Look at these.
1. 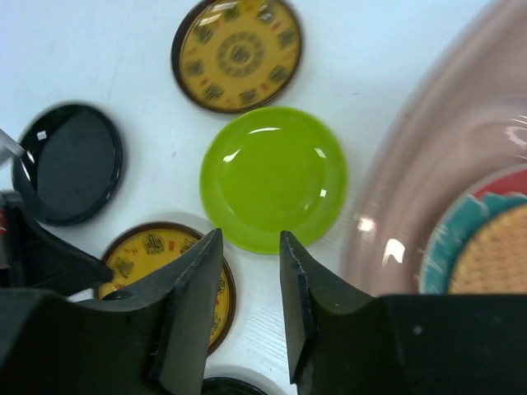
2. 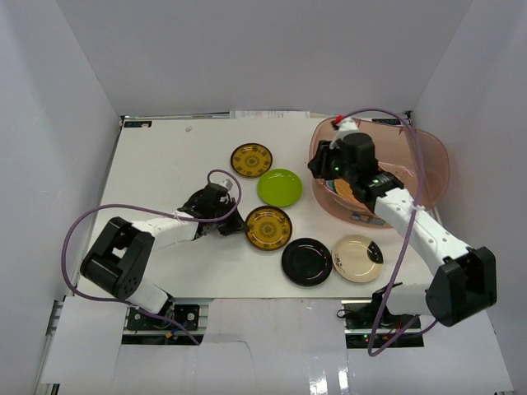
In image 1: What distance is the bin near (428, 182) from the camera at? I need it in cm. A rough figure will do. 31 centimeters
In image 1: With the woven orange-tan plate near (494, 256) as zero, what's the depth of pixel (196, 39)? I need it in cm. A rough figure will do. 12 centimeters
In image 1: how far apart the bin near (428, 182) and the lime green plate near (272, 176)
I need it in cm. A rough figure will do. 15 centimeters
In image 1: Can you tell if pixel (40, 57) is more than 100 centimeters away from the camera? No
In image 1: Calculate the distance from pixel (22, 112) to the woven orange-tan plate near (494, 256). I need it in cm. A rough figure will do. 56 centimeters
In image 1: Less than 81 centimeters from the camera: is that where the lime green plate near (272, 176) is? Yes
